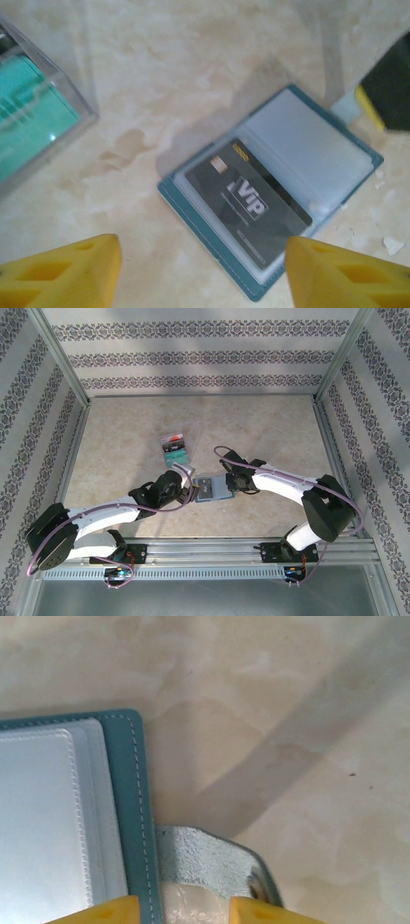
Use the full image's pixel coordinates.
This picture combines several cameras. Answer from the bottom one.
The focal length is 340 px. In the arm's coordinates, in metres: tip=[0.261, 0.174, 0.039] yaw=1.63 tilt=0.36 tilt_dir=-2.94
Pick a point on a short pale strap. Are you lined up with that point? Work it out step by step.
Short pale strap: at (205, 872)
Spot straight below the gripper: (188, 873)
Gap right in the image ~ 0.005 m
Gap up in the image ~ 0.001 m
Image right, in the arm's axes = (cos(yaw), sin(yaw)) = (cos(1.63), sin(1.63)) = (-0.059, 0.998)
Image up, in the arm's axes = (-sin(yaw), cos(yaw)) = (-0.998, -0.059)
Move = gap right * image right + gap up * image up = 0.005 * (-0.059, 0.998) + 0.001 * (-0.998, -0.059) = (-0.001, 0.005) m
Goal = tip + move = (0.261, 0.174) + (-0.001, 0.005) = (0.260, 0.179) m
Distance to move = sqrt((-0.001)**2 + 0.005**2) = 0.005 m
Lined up (within 0.02 m)? 0.005 < 0.02, so yes
